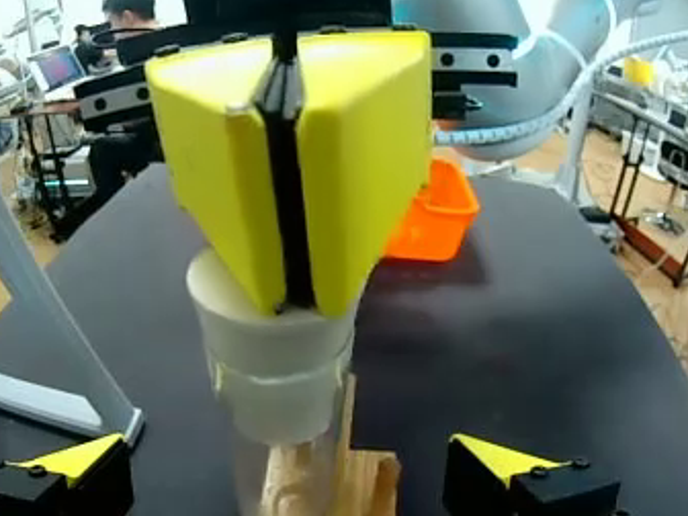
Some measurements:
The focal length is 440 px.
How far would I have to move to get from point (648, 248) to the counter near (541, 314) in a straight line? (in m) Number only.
2.28
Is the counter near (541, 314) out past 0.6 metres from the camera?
No.
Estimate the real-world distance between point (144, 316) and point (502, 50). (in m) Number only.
0.35
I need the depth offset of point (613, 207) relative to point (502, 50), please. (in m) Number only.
2.11
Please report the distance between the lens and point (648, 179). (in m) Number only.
3.29
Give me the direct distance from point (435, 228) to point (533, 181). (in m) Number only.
2.23
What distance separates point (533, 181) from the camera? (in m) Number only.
2.36
